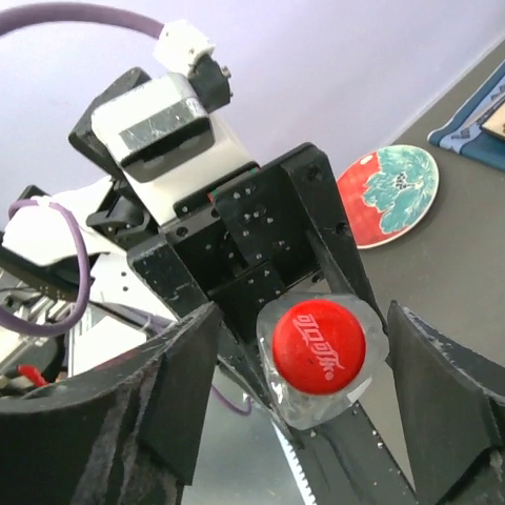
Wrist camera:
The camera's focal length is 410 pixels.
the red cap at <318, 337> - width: 2.8cm
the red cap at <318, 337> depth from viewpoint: 12.2cm
